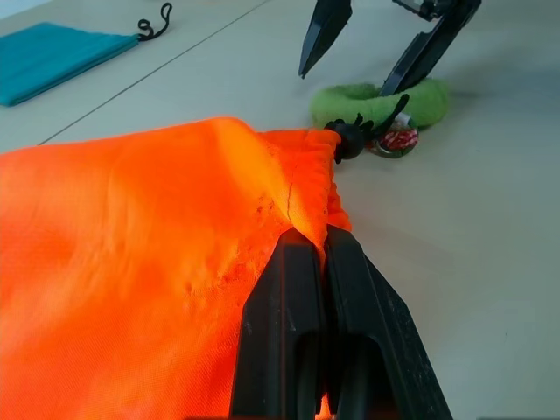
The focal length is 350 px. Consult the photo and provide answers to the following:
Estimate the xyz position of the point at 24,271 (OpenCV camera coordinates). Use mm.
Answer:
(-102, 24, 138)

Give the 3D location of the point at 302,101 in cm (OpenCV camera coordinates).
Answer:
(1.6, -7.7, 24.2)

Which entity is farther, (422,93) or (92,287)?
(422,93)

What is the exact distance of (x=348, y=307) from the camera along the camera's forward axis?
0.064 meters

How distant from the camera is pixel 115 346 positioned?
0.111m

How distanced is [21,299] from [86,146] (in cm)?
7.2

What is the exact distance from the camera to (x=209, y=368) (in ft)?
0.307

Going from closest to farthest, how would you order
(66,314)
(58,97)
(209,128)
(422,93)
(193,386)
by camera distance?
(193,386) < (66,314) < (209,128) < (422,93) < (58,97)

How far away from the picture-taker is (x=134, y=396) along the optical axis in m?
0.097

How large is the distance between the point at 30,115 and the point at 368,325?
32.5 centimetres

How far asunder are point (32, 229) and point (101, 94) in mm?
187

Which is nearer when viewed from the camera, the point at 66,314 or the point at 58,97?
the point at 66,314

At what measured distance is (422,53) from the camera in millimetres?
196

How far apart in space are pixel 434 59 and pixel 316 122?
76 millimetres

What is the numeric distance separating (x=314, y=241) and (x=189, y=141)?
9.3 cm

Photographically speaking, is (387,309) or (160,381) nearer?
(387,309)

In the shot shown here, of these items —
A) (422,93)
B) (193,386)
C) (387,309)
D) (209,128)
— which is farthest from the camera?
(422,93)

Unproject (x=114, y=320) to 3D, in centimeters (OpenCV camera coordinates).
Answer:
(-5.6, 3.7, 11.6)

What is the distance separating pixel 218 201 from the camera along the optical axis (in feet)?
0.432

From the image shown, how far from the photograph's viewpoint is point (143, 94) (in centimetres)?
28.3

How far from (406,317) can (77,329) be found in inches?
4.29

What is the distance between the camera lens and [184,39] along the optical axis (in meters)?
0.364

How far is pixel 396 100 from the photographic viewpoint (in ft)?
0.604
